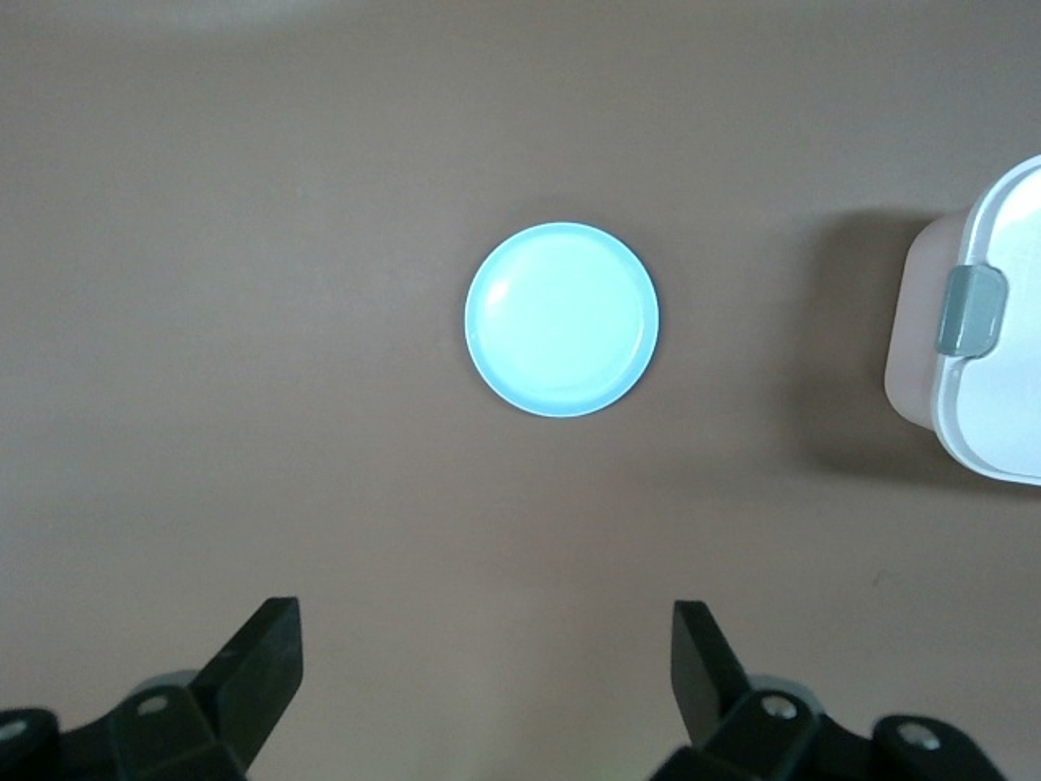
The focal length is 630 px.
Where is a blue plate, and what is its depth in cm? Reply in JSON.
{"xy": [561, 321], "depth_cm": 61.2}
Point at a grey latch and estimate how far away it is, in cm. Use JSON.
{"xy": [971, 311], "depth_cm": 44.7}
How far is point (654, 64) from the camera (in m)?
0.587
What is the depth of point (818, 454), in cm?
62.1
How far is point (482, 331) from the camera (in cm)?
61.6
